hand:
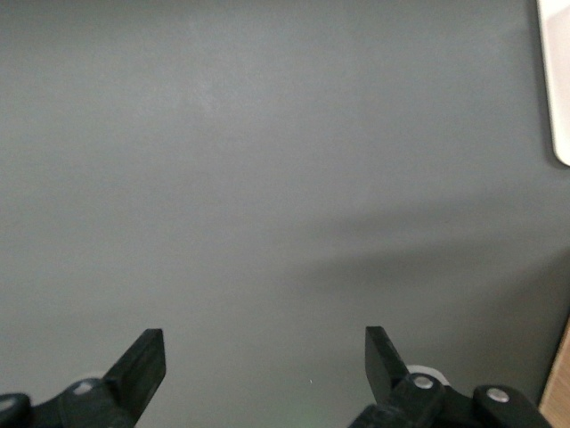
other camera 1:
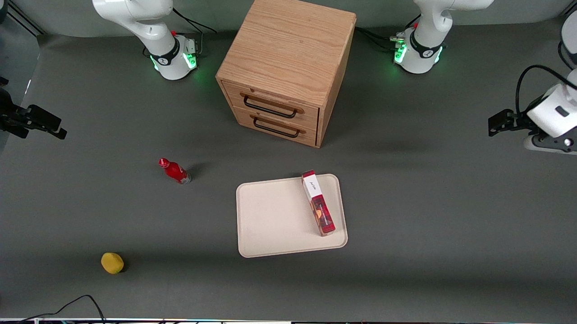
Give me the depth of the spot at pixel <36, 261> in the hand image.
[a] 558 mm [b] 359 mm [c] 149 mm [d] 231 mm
a
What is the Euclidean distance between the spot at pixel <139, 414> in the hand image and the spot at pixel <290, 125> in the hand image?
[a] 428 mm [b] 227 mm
a
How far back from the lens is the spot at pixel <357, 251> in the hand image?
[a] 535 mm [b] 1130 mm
a
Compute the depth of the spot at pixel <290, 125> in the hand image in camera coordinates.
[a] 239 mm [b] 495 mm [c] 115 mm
b
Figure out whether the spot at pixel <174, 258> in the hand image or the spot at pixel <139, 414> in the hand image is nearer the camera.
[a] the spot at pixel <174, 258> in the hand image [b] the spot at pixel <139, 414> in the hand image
b
